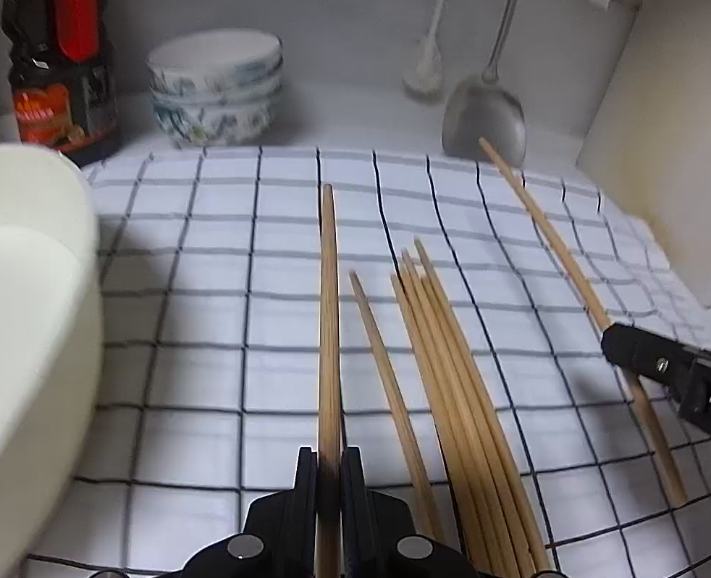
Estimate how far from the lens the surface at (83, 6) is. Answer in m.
I'd say 0.250 meters.
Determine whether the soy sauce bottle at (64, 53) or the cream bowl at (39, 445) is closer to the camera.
Should be the cream bowl.
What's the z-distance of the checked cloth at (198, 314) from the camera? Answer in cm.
Close to 23.4 centimeters.
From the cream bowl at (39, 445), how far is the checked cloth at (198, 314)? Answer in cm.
roughly 13.1 centimeters
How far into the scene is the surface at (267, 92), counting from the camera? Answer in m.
I'd estimate 0.343 meters.
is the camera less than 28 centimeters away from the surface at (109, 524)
Yep.
